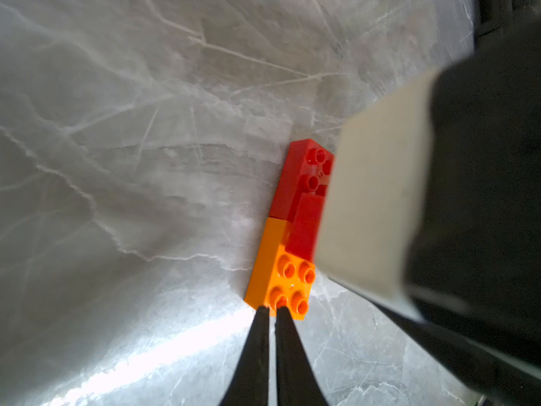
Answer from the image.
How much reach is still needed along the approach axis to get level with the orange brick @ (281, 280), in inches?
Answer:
1.5in.
